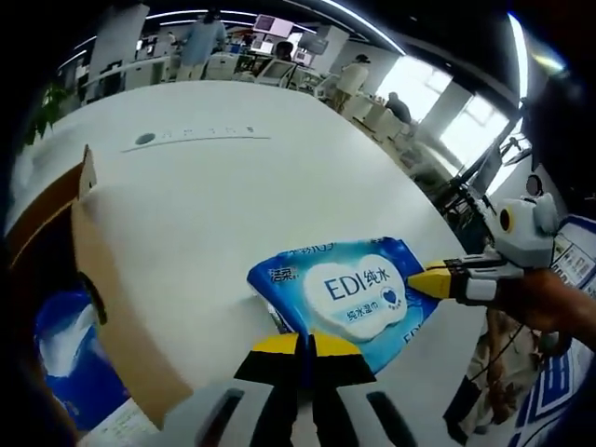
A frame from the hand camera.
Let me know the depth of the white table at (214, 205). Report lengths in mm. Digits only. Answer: 204
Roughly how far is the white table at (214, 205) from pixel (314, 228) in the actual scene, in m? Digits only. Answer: 0.123
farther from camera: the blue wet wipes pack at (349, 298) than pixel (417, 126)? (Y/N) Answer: N
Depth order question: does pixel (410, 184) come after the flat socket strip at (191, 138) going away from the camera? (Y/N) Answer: Y
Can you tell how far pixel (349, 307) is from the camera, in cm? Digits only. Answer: 12.5
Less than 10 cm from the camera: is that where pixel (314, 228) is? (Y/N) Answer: N
